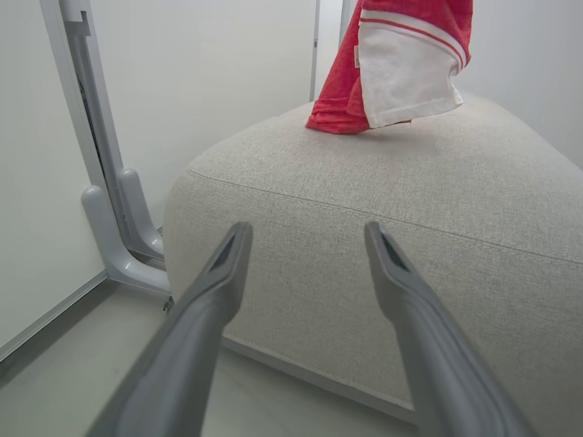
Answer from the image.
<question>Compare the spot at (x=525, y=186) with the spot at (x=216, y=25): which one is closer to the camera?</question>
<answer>the spot at (x=525, y=186)</answer>
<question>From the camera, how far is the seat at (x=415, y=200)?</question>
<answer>27.4 cm</answer>
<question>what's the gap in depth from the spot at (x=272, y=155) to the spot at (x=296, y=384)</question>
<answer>11.9 cm</answer>
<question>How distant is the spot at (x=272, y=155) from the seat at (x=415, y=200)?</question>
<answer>17.2 cm</answer>
